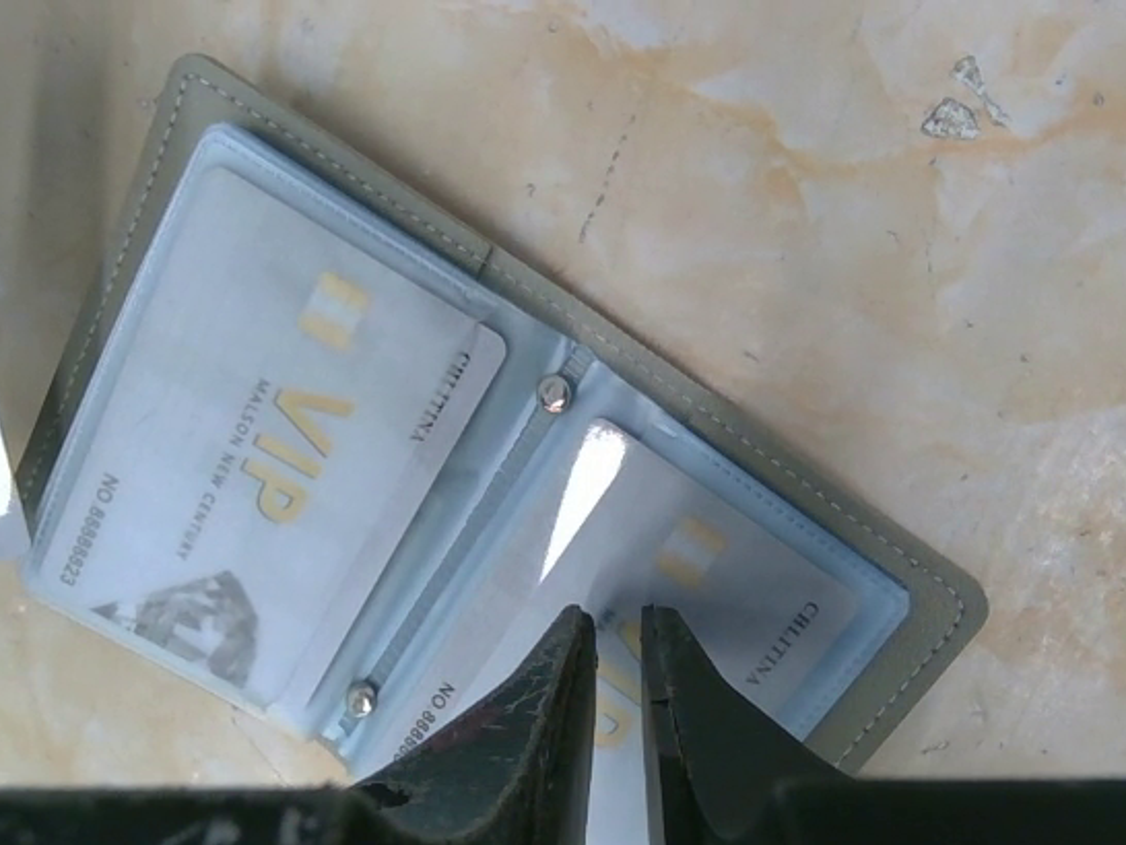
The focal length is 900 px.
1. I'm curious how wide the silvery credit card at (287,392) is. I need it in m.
0.057 meters
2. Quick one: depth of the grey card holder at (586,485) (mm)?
154 millimeters
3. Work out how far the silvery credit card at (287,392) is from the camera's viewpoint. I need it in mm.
150 millimeters
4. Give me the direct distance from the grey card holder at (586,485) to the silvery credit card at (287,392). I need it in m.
0.053 meters
